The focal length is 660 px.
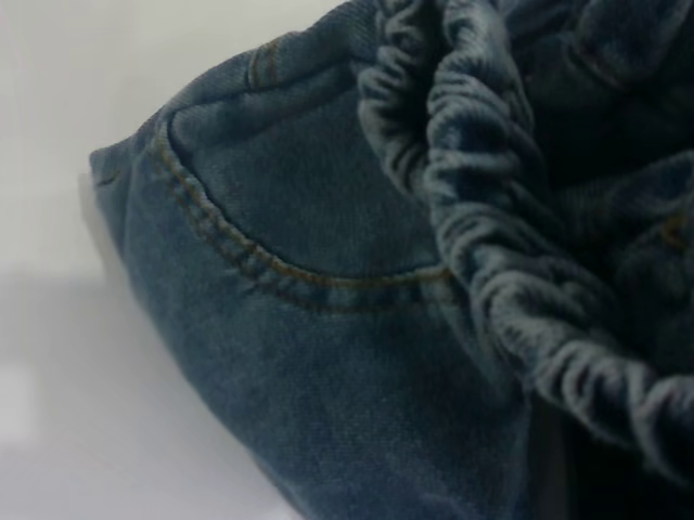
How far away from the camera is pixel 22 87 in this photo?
0.262m

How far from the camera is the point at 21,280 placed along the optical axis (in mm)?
246

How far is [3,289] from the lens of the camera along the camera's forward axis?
24.3 centimetres

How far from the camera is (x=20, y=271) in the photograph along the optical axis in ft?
0.808

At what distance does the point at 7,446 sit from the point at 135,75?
0.498ft

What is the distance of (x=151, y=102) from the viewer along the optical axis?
0.903 feet

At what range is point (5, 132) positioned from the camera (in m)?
0.256

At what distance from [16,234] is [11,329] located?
3.6 cm

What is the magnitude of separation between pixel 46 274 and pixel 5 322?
22mm

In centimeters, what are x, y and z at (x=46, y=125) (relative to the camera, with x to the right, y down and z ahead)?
(-12.0, -5.6, 26.1)

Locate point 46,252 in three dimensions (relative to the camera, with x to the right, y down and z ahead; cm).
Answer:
(-11.5, -0.6, 25.0)

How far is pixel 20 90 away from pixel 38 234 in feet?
0.193

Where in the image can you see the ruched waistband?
(488, 217)

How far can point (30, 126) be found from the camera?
0.850 feet

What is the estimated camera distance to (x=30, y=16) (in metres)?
0.269
